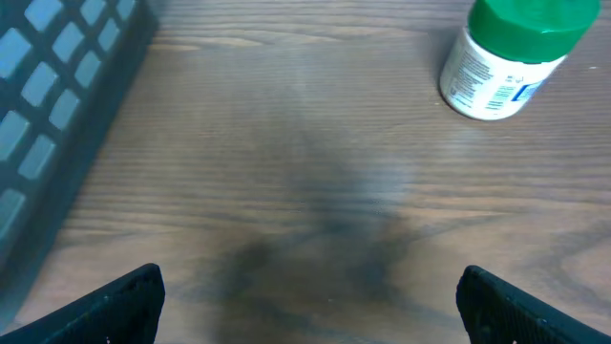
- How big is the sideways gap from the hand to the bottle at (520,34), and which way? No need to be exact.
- Looks like 12 cm to the right.
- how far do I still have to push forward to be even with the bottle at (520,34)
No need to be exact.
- 12 cm forward.
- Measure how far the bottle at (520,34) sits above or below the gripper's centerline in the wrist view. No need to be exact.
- Nudge it 7 cm up.
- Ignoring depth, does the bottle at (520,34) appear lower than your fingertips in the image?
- No.
